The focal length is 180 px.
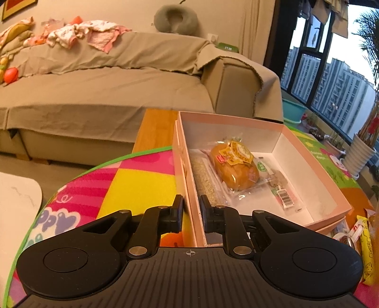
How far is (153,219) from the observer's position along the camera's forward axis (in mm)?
81

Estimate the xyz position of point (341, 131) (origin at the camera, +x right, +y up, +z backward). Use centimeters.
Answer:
(221.3, 35.9, -186.0)

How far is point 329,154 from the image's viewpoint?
1.247 ft

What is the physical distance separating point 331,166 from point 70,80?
1248mm

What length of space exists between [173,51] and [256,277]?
132.0 centimetres

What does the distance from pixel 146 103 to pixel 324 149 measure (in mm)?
634

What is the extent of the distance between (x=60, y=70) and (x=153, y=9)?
93.4 cm

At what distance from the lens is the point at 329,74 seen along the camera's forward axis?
1925mm

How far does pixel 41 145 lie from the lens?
0.711m

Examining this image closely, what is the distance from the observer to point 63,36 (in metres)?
0.820

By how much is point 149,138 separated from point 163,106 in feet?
1.240

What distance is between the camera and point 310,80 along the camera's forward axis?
2372 millimetres

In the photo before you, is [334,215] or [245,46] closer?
[334,215]

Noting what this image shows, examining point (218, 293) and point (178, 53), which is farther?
point (178, 53)

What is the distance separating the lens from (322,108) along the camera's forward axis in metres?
2.237

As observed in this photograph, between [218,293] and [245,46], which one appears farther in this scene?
[245,46]

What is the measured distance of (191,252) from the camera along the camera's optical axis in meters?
0.060

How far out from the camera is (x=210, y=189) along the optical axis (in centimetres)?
21.6

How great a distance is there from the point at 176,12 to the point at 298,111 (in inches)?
53.58

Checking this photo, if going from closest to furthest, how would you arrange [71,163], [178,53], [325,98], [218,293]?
1. [218,293]
2. [71,163]
3. [178,53]
4. [325,98]

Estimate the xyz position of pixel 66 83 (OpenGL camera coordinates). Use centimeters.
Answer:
(-69.9, 40.7, -74.7)

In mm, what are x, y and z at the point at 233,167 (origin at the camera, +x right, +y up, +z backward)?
(59, -16, -237)

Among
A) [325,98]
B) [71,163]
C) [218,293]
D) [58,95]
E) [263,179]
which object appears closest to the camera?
[218,293]
